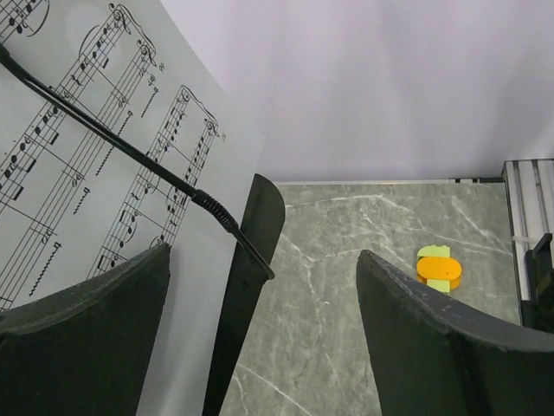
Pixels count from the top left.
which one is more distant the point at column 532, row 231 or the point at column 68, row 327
point at column 532, row 231

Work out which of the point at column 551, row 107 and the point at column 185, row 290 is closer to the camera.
point at column 185, row 290

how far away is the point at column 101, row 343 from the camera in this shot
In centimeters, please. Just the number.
9.0

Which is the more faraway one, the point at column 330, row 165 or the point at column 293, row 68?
point at column 330, row 165

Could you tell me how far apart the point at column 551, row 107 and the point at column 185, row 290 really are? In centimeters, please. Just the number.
65.8

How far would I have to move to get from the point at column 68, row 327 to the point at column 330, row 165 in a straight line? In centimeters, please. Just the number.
75.5

